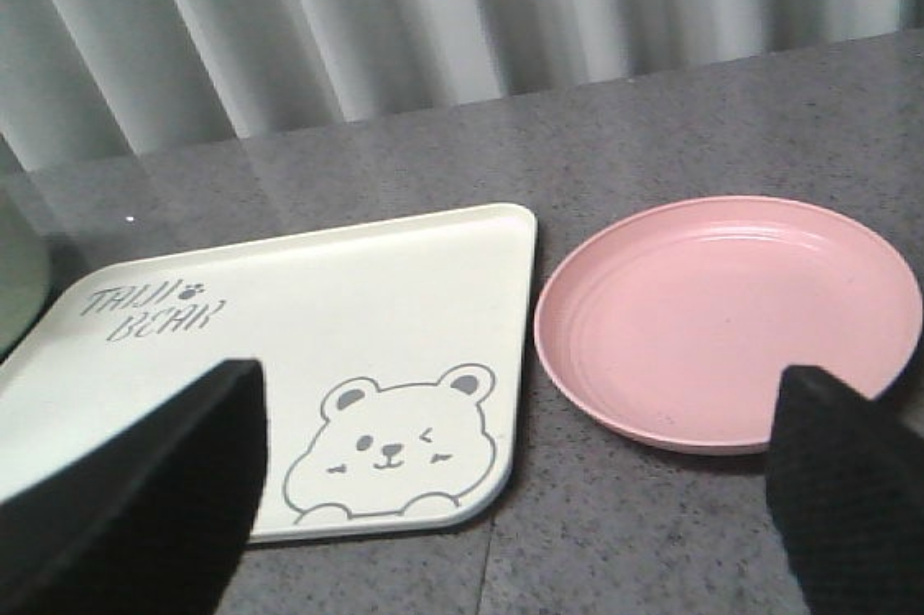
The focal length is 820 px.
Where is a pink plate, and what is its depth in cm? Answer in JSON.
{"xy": [669, 324], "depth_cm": 45.5}
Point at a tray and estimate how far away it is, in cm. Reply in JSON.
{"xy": [385, 326], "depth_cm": 51.5}
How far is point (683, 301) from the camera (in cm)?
46.8
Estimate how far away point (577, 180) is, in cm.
62.5
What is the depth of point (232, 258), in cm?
62.9
